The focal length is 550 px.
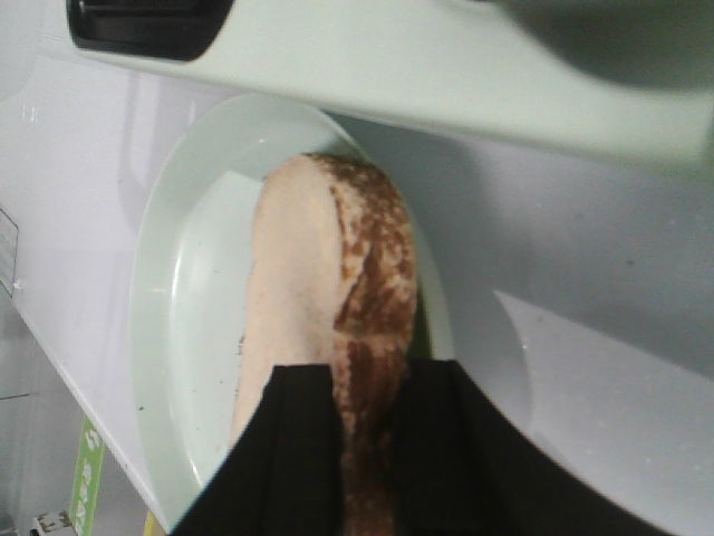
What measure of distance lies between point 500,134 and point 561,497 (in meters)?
0.050

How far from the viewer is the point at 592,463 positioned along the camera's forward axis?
128mm

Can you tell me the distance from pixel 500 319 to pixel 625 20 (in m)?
0.091

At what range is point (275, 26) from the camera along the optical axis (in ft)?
0.384

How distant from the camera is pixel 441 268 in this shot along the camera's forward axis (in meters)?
0.157

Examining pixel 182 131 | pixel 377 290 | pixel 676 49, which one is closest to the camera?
pixel 676 49

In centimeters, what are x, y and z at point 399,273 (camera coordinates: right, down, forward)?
(0.9, 0.4, 11.3)

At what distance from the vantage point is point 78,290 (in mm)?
383

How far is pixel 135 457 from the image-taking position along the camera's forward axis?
309 mm

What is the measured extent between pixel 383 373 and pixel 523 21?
6.4 cm

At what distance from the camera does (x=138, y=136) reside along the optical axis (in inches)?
12.37

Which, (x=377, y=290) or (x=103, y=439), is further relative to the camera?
(x=103, y=439)

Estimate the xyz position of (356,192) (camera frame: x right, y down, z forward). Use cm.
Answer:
(0.1, -1.3, 11.8)

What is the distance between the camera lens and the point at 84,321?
37.4 centimetres

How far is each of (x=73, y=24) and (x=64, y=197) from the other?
0.232m

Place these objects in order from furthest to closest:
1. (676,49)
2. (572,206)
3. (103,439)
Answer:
(103,439) → (572,206) → (676,49)

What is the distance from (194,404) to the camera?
253 millimetres

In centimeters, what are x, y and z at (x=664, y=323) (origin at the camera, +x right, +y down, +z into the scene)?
(6.6, 1.4, 11.7)

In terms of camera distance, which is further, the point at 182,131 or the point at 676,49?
the point at 182,131

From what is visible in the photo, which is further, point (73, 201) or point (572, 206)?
point (73, 201)

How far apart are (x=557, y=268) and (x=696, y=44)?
79mm

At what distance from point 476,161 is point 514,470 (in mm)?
89

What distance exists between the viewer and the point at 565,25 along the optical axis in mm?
71
